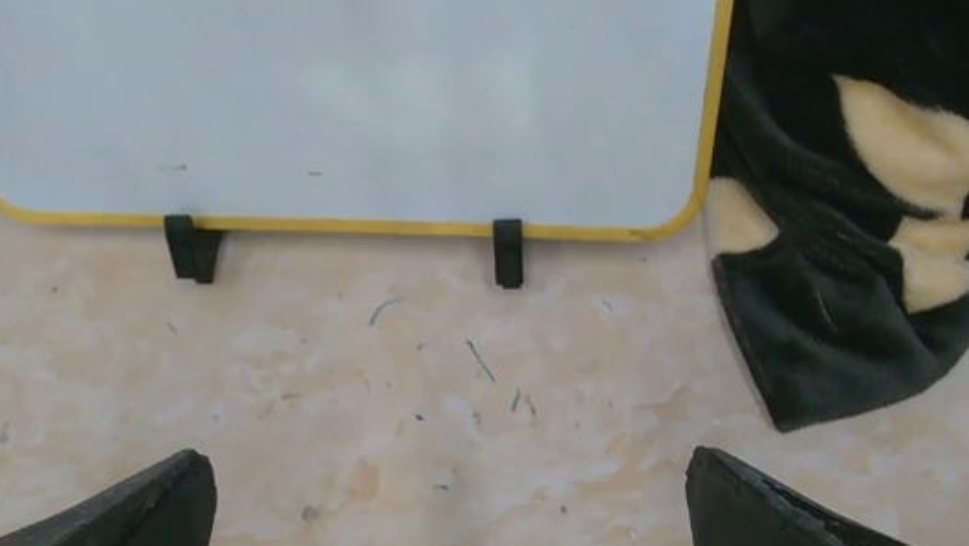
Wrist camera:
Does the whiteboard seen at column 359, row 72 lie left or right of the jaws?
left
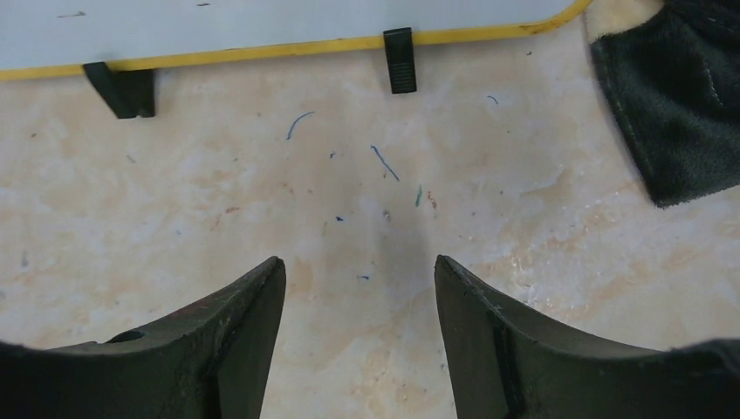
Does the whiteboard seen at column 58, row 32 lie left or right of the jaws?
left
